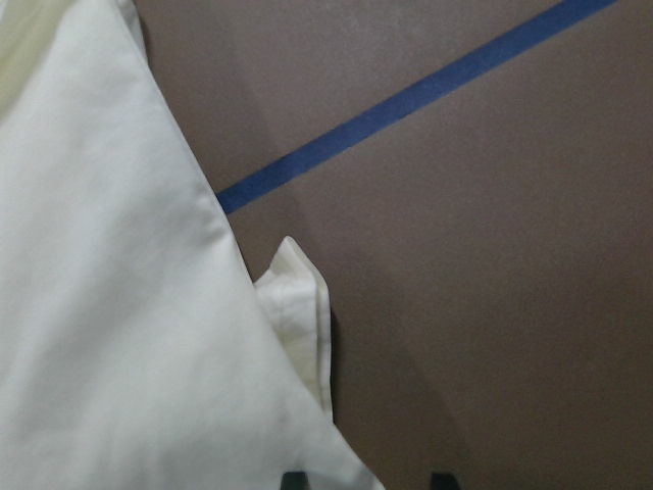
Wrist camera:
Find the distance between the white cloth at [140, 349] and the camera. 6.9in
